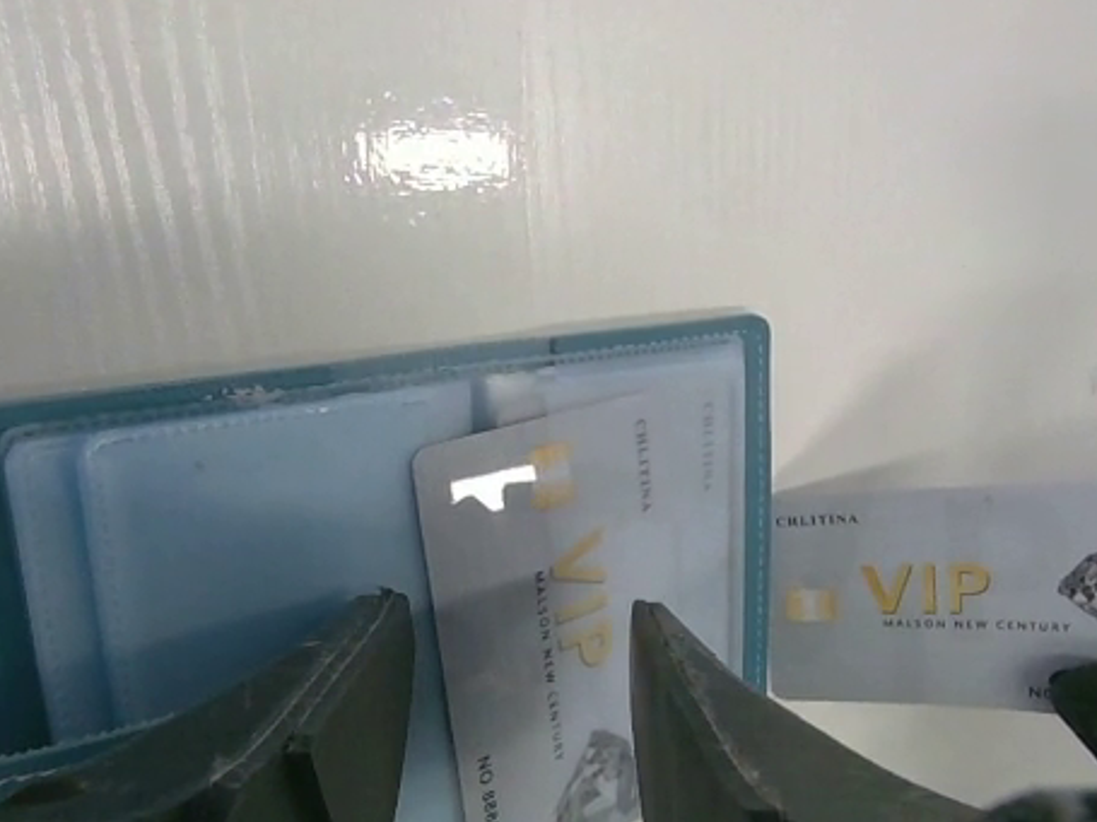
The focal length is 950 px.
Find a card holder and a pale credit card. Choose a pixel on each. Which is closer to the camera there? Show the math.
Card holder: pixel (88, 589), depth ≈ 12.6 cm
Pale credit card: pixel (960, 594), depth ≈ 20.7 cm
Depths: 12.6 < 20.7
Closer to the camera: card holder
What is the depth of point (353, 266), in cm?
15.1
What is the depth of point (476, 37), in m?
0.157
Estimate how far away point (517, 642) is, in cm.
17.4
